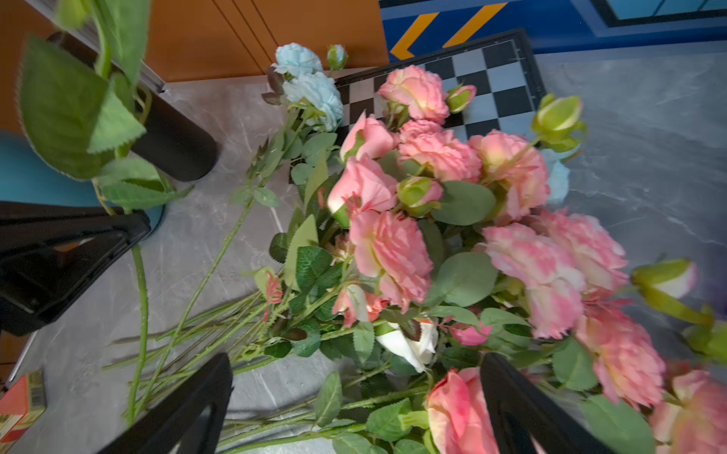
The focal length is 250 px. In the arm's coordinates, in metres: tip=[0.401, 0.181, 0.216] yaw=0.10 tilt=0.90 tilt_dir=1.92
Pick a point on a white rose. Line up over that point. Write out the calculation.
White rose: pixel (413, 345)
Where the gripper would land: (405, 349)
Gap right in the image ~ 0.006 m
Gap up in the image ~ 0.002 m
Image right, in the arm's axes = (cos(yaw), sin(yaw)) = (cos(0.10), sin(0.10)) = (0.995, 0.100)
Image up, in the arm's axes = (-sin(yaw), cos(yaw)) = (-0.100, 0.995)
Move = gap right * image right + gap up * image up = 0.006 * (0.995, 0.100) + 0.002 * (-0.100, 0.995) = (0.006, 0.003) m
New position = tip + move = (0.401, 0.181) + (0.006, 0.003) = (0.407, 0.184) m
Length of the move = sqrt(0.006**2 + 0.003**2) = 0.007 m
Already lined up (within 0.02 m)? 0.007 < 0.02, so yes
